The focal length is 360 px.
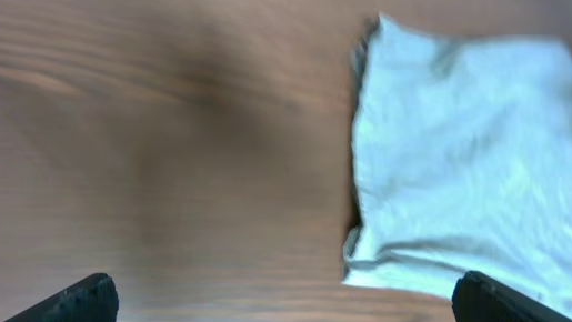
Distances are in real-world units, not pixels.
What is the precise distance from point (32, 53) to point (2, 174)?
0.093m

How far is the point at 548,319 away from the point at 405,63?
341mm

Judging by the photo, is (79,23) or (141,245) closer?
(141,245)

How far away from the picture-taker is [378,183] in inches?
12.84

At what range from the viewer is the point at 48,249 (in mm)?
239

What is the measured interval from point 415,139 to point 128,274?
0.277m

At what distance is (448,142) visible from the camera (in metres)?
0.363

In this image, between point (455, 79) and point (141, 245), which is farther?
point (455, 79)

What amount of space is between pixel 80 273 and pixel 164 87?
5.91 inches

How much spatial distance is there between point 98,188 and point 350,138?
0.690ft

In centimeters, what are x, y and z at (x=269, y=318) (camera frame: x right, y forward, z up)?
(-1.3, 26.9, -11.8)

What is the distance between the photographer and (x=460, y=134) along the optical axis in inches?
14.57

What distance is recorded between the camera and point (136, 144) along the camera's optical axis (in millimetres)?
273

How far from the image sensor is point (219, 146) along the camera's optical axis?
29.2 centimetres

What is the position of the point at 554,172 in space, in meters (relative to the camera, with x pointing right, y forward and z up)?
(0.300, 0.398, -0.013)

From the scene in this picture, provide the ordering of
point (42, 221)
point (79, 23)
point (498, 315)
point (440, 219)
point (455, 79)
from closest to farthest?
point (498, 315) → point (42, 221) → point (79, 23) → point (440, 219) → point (455, 79)

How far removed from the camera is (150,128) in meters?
0.279

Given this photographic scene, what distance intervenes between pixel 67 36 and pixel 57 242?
157 millimetres

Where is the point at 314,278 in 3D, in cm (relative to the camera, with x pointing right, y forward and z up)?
(2.3, 28.7, -9.4)

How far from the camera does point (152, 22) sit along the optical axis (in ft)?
0.992

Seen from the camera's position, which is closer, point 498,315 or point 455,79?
point 498,315

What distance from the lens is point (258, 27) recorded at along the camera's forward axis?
0.331 metres

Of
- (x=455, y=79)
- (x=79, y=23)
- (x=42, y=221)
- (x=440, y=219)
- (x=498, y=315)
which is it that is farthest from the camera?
(x=455, y=79)
